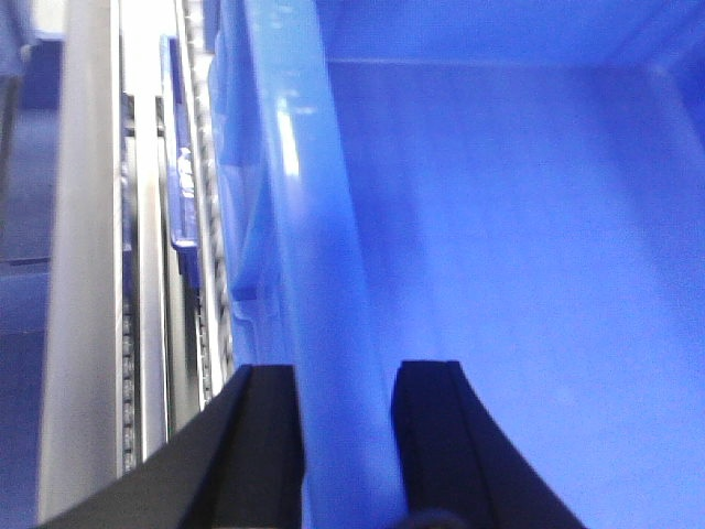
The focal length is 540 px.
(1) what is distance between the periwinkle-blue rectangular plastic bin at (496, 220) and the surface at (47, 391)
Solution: 255 mm
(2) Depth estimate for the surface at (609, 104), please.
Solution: 352 mm
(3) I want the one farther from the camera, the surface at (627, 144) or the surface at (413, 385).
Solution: the surface at (627, 144)
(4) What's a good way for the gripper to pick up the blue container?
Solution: Close the two fingers firmly on its rim and lift slowly, keeping it level.
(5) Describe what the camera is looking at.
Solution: This is a close view of a smooth blue container, with its rounded rim running down the middle of the picture. Two dark gripper fingers reach in from the bottom, one on each side of the rim. Metal rails or strips run along the left side, with more blue surfaces behind them.
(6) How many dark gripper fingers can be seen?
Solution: There are two dark gripper fingers.
